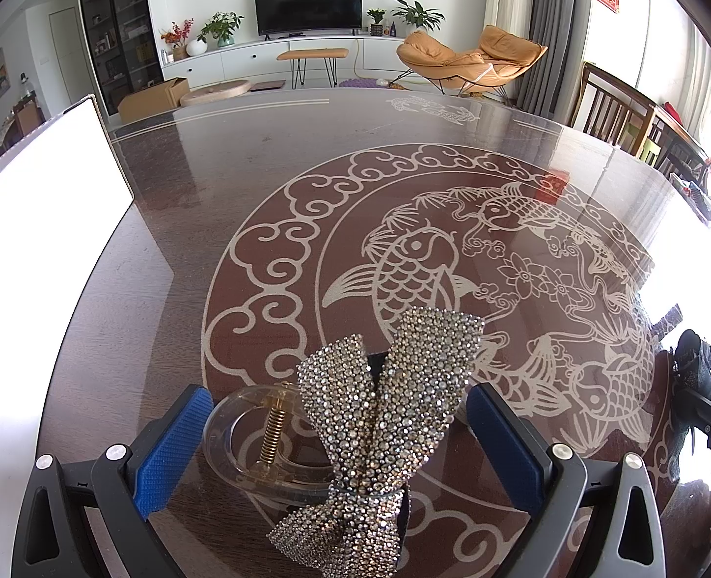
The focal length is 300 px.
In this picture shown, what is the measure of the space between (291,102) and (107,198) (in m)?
0.250

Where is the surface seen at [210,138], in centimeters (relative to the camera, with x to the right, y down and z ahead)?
(-14.6, -15.7, 25.9)

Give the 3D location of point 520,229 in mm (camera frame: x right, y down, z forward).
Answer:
(114, -42, 183)

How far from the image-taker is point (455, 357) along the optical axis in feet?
0.272

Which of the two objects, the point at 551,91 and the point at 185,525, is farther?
the point at 551,91

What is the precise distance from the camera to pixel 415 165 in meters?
0.223

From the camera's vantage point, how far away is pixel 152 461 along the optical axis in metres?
0.058

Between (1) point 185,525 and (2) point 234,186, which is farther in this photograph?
(2) point 234,186

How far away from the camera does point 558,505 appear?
1.77 inches

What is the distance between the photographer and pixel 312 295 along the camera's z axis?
0.143 metres

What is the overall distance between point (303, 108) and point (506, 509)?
38.4 centimetres

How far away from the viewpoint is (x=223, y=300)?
14.0cm

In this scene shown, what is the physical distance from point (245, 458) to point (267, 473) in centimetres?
1.1

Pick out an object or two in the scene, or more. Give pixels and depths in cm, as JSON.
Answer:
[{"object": "rhinestone bow hair clip", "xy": [384, 402], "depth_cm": 7.8}, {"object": "dark table", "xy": [247, 181], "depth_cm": 20.4}]

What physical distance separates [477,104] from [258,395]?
458 millimetres

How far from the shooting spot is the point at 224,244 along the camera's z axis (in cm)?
16.4

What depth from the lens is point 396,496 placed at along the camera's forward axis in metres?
0.065

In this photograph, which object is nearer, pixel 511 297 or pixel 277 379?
pixel 277 379
